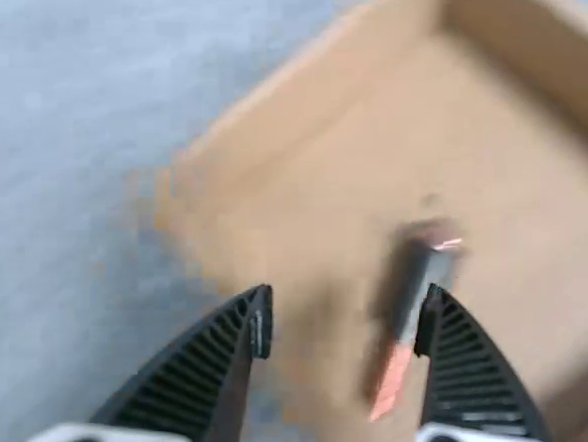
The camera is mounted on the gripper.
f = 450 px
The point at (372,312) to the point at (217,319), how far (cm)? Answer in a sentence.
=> Measured point to point, the point at (372,312) and the point at (217,319) are 7.6 centimetres apart.
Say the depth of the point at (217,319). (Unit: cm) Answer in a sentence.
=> Seen from the camera, the point at (217,319) lies at a depth of 11.2 centimetres.
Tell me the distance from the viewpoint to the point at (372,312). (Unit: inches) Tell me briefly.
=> The depth of the point at (372,312) is 6.7 inches.
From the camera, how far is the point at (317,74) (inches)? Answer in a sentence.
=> Seen from the camera, the point at (317,74) lies at a depth of 6.6 inches.
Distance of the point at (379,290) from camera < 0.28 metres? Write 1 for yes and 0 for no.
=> 1
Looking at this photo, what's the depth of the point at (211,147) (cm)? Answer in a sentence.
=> The point at (211,147) appears at a camera distance of 16.3 centimetres.
